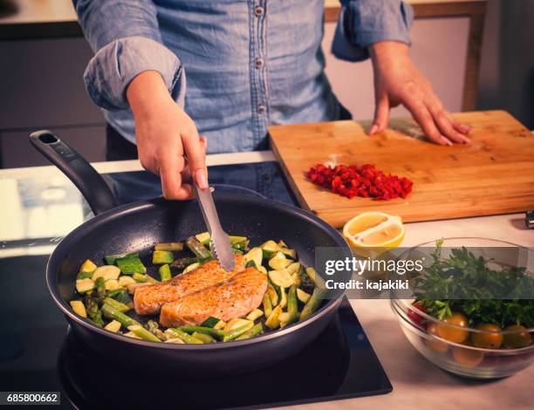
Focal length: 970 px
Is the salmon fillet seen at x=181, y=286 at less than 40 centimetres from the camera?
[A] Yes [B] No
[B]
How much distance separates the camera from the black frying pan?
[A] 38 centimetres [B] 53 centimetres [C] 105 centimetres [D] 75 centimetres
[C]
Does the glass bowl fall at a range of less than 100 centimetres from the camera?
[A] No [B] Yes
[B]
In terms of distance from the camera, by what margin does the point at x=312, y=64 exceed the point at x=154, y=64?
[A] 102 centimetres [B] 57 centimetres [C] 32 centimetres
[C]
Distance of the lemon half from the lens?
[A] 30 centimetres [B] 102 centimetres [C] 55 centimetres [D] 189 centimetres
[B]
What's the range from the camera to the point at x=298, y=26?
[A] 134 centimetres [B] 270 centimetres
[A]
